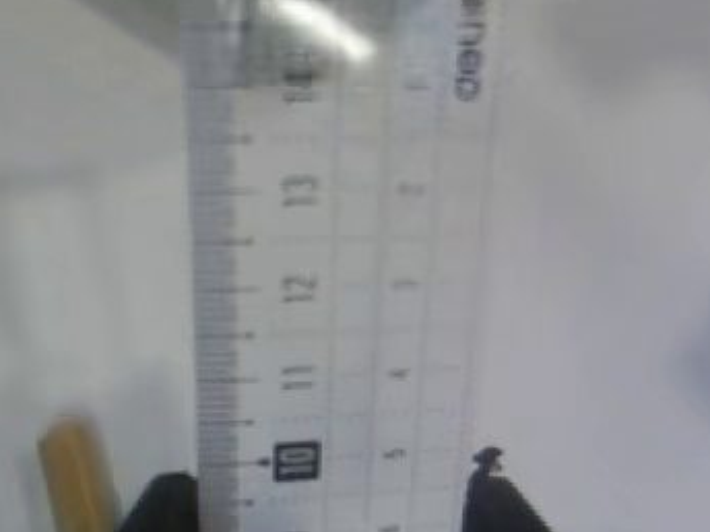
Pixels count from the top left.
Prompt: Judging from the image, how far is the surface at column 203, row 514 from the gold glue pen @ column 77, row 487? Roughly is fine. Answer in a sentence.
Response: The segment joining the surface at column 203, row 514 and the gold glue pen @ column 77, row 487 has a length of 164 mm.

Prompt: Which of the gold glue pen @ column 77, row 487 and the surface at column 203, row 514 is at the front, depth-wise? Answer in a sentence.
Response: Looking at the gold glue pen @ column 77, row 487 and the surface at column 203, row 514, what sits nearer the lens is the surface at column 203, row 514.

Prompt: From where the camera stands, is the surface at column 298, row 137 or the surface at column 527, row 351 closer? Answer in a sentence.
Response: Checking the surface at column 298, row 137 against the surface at column 527, row 351, the one with less depth is the surface at column 298, row 137.

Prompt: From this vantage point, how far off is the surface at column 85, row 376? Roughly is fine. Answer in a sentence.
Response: The distance from the camera to the surface at column 85, row 376 is 279 mm.

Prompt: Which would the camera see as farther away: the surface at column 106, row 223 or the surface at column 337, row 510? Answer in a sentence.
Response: Measured from the camera, the farther of the surface at column 106, row 223 and the surface at column 337, row 510 is the surface at column 106, row 223.

